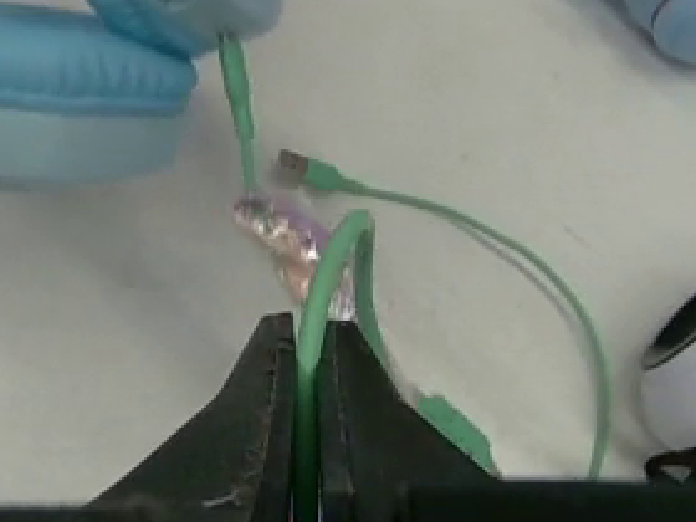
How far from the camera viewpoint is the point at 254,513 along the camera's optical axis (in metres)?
0.08

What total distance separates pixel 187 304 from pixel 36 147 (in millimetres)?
171

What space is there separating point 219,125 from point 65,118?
185 mm

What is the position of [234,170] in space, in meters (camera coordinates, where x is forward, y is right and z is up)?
(0.455, -0.053, 0.043)

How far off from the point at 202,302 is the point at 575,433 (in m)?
0.17

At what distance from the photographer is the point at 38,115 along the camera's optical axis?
0.27 m

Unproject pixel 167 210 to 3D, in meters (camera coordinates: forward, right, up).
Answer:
(0.448, -0.083, 0.024)

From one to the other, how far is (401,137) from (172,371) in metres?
0.15

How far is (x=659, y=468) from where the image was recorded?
37.5 centimetres

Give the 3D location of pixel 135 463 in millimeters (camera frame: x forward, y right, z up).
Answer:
(89, -19, -18)

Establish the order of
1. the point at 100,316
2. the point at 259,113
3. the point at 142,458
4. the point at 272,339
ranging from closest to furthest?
the point at 142,458 < the point at 272,339 < the point at 100,316 < the point at 259,113

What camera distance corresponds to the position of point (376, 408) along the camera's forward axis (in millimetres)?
104

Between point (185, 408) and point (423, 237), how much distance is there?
0.13 metres

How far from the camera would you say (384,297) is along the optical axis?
44.6cm

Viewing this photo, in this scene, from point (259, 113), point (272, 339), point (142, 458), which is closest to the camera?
point (142, 458)

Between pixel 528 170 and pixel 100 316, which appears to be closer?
pixel 100 316

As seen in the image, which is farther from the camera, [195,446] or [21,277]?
[21,277]

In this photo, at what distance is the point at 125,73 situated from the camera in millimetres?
280

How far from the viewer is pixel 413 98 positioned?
471mm

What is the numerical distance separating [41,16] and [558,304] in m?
0.27

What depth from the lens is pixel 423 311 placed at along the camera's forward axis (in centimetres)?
44.6

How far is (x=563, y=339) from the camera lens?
1.468 feet
